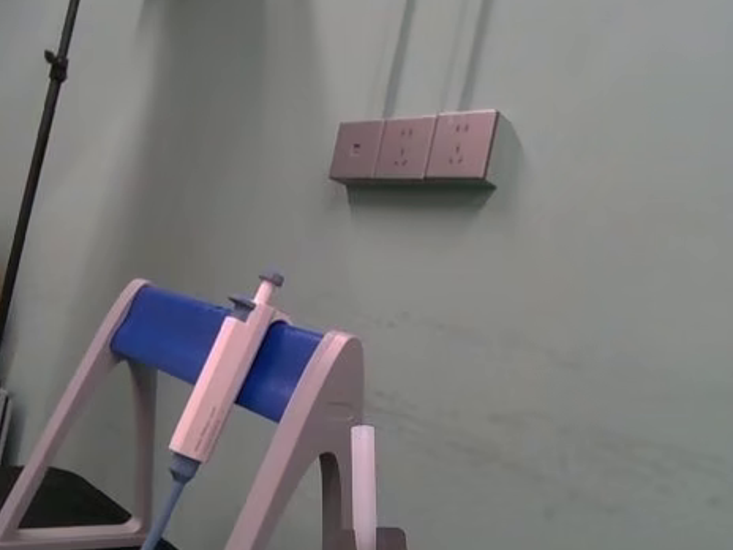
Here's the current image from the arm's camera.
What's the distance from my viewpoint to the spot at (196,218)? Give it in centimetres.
Approx. 120.1 cm.
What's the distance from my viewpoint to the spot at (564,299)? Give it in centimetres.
Approx. 71.3 cm.
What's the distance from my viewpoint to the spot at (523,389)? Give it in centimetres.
Approx. 71.9 cm.
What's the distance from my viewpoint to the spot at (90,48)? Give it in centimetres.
Approx. 165.8 cm.
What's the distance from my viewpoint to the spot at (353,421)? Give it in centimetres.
Approx. 42.7 cm.
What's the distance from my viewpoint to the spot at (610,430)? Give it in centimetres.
Approx. 65.2 cm.
